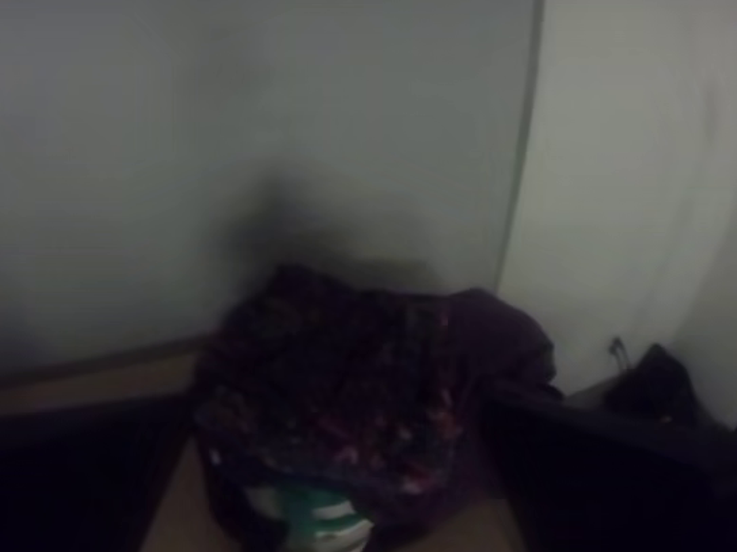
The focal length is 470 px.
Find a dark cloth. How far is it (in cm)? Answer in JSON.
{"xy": [346, 373], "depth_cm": 34.5}
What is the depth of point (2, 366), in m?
0.75
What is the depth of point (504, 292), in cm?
99.3
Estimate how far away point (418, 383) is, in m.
0.34
